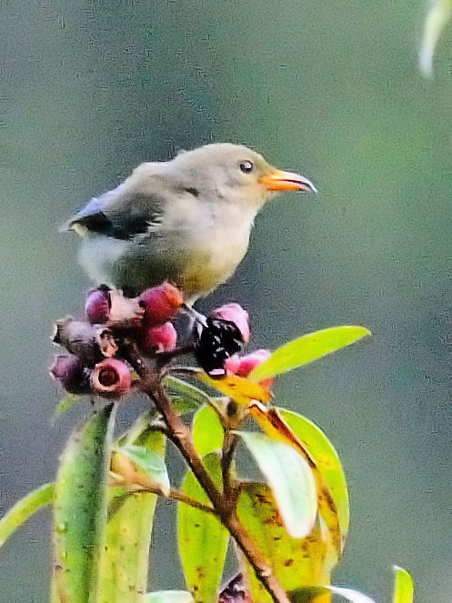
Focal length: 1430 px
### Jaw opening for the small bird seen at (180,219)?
4.3 centimetres

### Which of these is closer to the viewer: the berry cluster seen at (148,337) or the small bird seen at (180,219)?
The berry cluster

